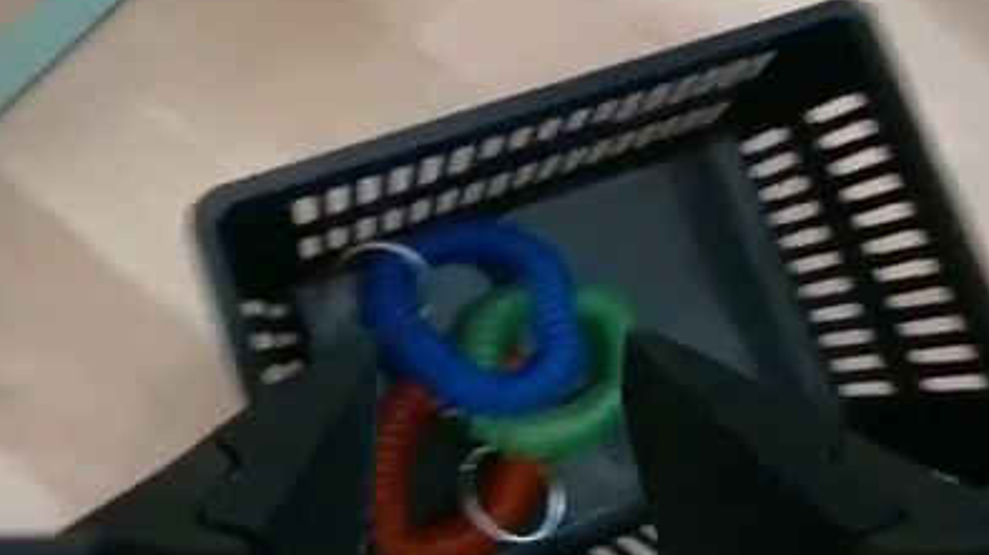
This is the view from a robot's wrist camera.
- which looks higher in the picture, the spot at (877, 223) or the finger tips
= The spot at (877, 223).
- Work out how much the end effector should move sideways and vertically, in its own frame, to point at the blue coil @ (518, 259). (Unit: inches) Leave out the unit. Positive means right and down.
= (0.4, 0.8)
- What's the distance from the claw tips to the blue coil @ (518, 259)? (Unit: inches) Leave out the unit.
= 3.6
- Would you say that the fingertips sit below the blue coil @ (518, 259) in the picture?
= Yes.
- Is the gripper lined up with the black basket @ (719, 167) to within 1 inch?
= No.
